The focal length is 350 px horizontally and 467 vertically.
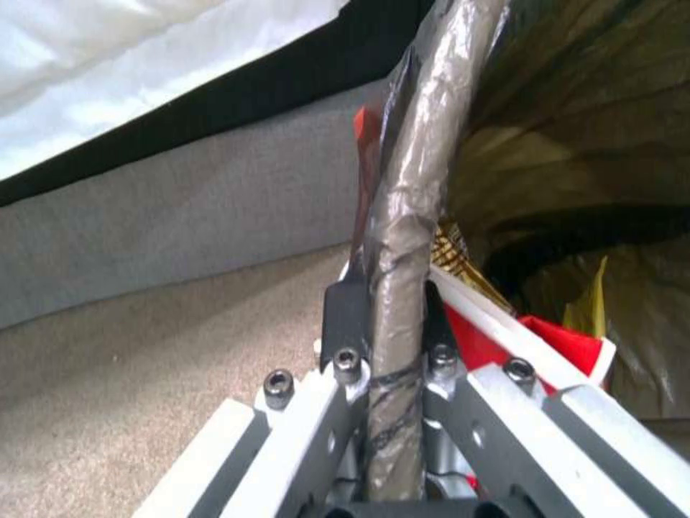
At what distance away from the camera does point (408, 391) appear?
0.322 feet

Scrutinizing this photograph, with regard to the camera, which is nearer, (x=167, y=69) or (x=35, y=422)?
(x=167, y=69)

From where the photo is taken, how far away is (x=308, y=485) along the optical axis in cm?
7.9

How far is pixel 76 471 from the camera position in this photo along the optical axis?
0.40m

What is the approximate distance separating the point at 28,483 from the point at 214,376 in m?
0.21

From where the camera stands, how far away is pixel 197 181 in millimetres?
456

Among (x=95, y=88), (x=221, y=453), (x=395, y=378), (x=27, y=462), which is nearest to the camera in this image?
(x=221, y=453)

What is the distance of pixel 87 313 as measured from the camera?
1.705 feet

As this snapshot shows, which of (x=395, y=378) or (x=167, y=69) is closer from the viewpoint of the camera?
(x=395, y=378)

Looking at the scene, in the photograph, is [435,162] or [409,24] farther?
[409,24]

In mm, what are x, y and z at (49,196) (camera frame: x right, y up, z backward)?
(-359, 58, -422)

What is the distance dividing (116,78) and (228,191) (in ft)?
0.64

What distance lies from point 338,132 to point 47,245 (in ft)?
1.31

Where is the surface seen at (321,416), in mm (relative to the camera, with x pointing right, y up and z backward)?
(-6, -29, -85)

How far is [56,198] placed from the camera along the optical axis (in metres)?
0.43

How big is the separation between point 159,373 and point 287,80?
331mm

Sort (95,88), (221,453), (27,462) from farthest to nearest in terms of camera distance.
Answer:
(27,462), (95,88), (221,453)

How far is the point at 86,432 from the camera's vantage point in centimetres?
42.1

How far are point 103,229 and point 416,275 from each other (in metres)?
0.50

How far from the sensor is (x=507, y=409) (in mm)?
80

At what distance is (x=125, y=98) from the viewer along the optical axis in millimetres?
298

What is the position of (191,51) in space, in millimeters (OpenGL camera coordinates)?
(-133, 136, -302)

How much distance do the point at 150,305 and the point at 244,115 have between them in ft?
0.89
